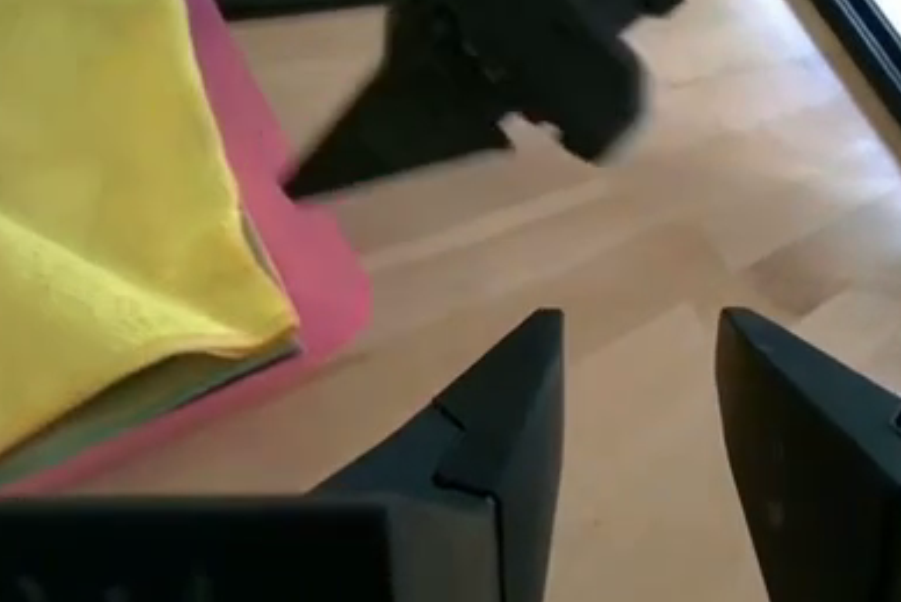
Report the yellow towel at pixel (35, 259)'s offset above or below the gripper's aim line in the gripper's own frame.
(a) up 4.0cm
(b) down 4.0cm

(b)

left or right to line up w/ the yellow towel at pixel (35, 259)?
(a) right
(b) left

(b)

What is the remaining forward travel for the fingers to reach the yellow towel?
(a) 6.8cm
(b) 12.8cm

(b)

